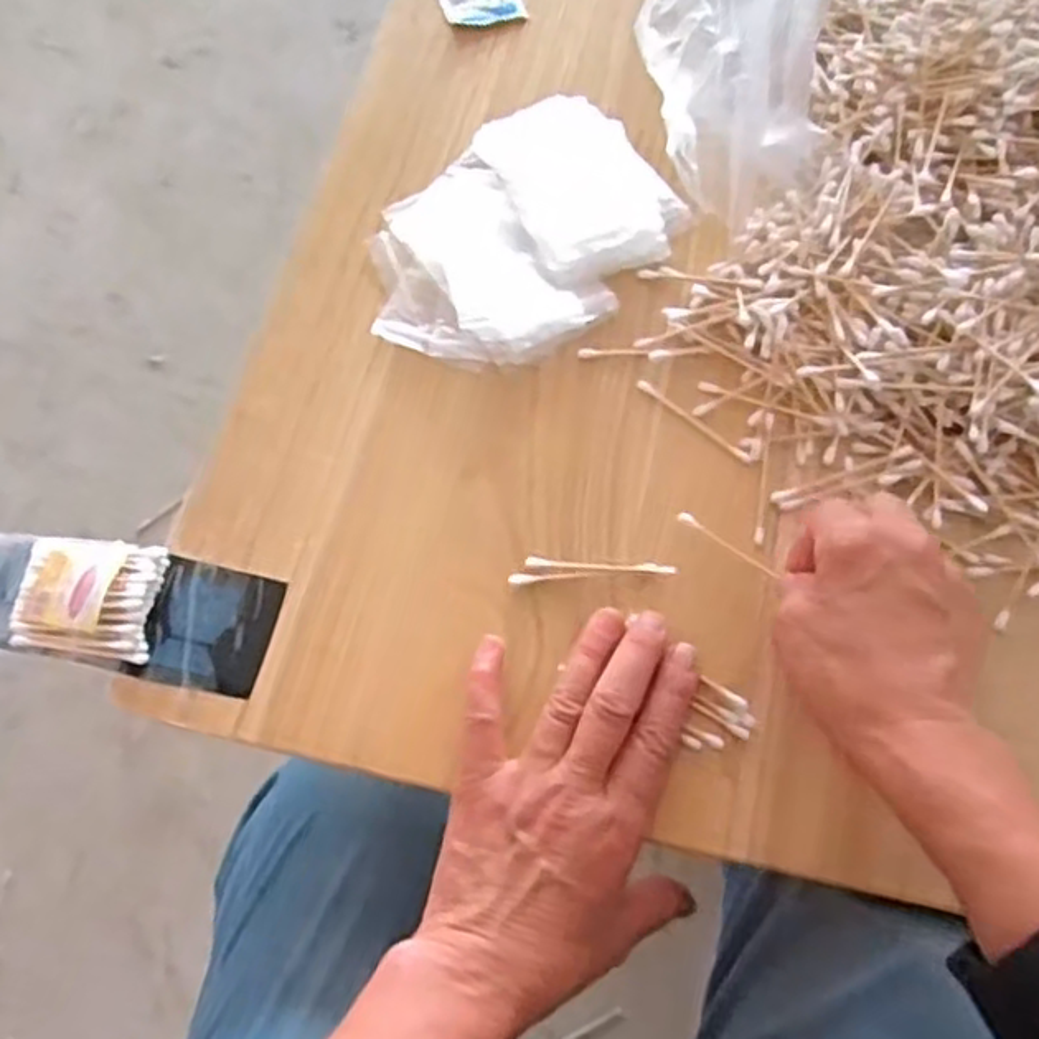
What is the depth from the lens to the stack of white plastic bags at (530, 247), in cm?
55.3
